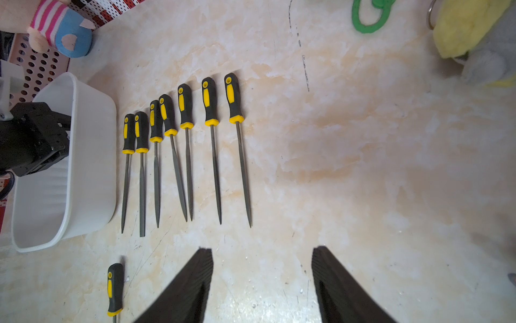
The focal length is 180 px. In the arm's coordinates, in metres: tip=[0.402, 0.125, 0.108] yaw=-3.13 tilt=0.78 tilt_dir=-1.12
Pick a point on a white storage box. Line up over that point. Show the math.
White storage box: pixel (70, 205)
Where the gripper would land: (297, 235)
Error right in the picture: about -0.277 m
Error up in the picture: about 0.023 m
Picture right, in the arm's axes = (cos(yaw), sin(yaw)) = (cos(-3.13), sin(-3.13)) = (-1.000, -0.012)
Picture up, in the arm's axes = (-sin(yaw), cos(yaw)) = (0.012, -1.000)
Move = error right * picture right + error up * picture up = -0.277 * (-1.000, -0.012) + 0.023 * (0.012, -1.000) = (0.277, -0.020) m
Target = tip + move = (0.402, 0.125) + (0.277, -0.020) = (0.679, 0.105) m
Distance to move = sqrt(0.277^2 + (-0.020)^2) = 0.278 m
Lined up before moving (within 0.02 m)? 0.278 >= 0.02, so no
